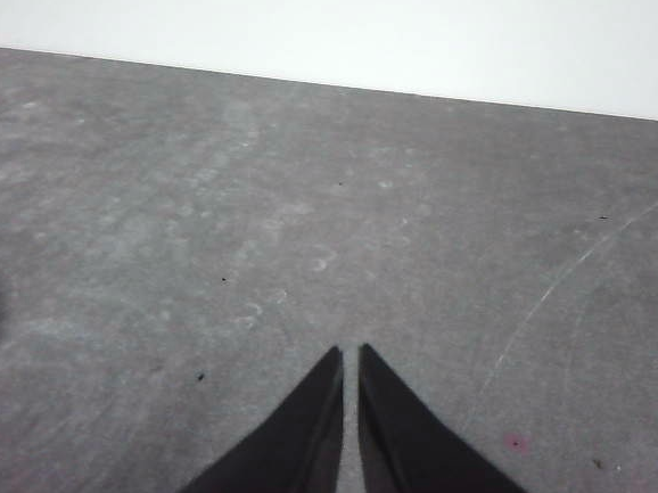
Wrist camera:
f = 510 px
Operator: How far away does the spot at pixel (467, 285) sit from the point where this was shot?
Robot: From where the picture was taken, the spot at pixel (467, 285) is about 13.5 in away.
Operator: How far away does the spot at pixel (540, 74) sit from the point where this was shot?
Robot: From where the picture was taken, the spot at pixel (540, 74) is about 24.1 in away.
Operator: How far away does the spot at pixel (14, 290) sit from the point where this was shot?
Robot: From where the picture was taken, the spot at pixel (14, 290) is about 12.6 in away.
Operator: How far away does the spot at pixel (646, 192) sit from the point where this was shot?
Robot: From where the picture was taken, the spot at pixel (646, 192) is about 18.4 in away.
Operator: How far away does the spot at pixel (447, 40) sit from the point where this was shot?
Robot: From where the picture was taken, the spot at pixel (447, 40) is about 24.1 in away.
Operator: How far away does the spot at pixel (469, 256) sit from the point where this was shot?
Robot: From where the picture was taken, the spot at pixel (469, 256) is about 14.6 in away.
